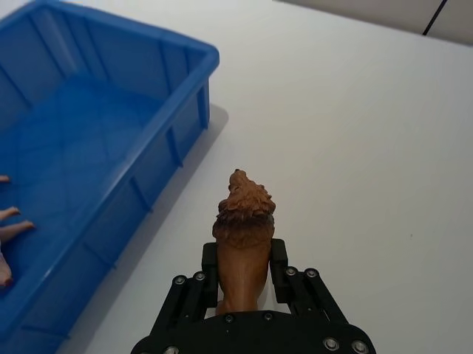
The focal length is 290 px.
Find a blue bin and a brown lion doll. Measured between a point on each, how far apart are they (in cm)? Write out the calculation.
Blue bin: at (104, 91), depth ~ 28.8 cm
Brown lion doll: at (244, 226), depth ~ 15.5 cm
Gap in the image plane ~ 17.5 cm
Depth gap = 28.8 - 15.5 = 13.3 cm
Total distance = sqrt(gap in the image plane**2 + depth gap**2) = sqrt(17.5**2 + 13.3**2) = 22.0 cm
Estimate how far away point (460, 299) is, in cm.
19.8
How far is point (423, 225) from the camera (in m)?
0.23
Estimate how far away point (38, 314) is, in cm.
14.0
